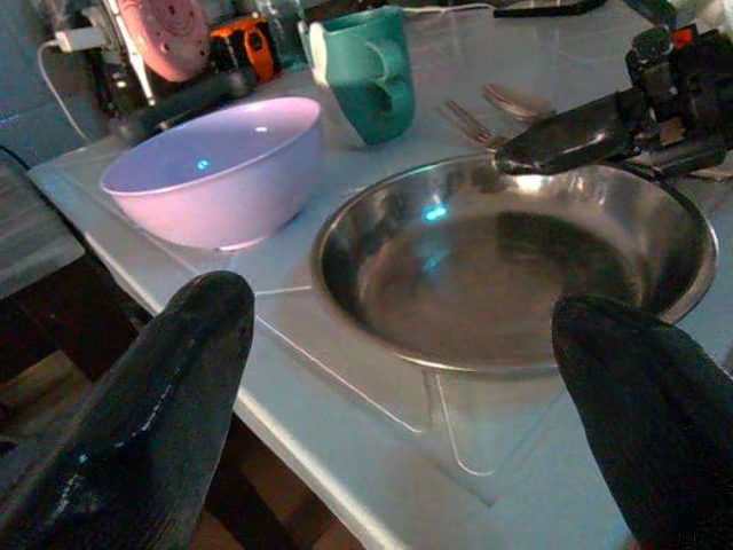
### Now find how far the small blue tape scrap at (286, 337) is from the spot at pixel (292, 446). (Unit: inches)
This photo doesn't show any small blue tape scrap.

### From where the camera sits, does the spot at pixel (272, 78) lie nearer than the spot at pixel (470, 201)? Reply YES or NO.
NO

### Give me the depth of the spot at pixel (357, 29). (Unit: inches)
12.6 inches

